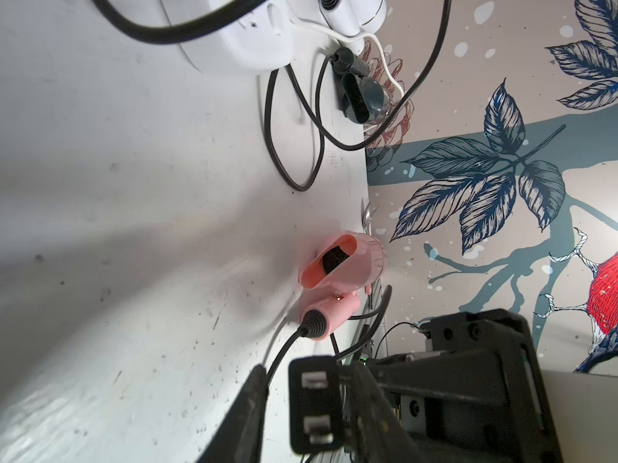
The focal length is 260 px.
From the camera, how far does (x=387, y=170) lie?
632mm

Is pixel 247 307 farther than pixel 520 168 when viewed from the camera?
No

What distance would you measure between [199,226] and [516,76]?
620mm

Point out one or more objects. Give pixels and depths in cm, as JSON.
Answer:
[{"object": "pink blow dryer", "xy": [340, 265], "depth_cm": 24.6}]

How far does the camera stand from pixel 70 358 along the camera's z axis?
9.4 centimetres

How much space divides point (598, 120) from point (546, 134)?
0.226 feet

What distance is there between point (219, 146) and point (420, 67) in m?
0.555

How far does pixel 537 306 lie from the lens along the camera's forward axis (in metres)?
0.577

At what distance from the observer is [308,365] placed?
92 mm

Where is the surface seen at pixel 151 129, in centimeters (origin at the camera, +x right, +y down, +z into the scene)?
(-7.5, -4.5, 12.2)

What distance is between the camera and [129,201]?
11.3 centimetres

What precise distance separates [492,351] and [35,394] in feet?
0.575

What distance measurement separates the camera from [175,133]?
0.441ft

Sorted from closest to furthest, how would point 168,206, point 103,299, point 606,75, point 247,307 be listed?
point 103,299
point 168,206
point 247,307
point 606,75

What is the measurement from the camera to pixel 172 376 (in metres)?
0.132

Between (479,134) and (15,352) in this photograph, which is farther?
(479,134)

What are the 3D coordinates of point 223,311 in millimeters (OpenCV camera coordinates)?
(-54, 47, 165)

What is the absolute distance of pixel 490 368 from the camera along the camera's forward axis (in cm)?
11.5
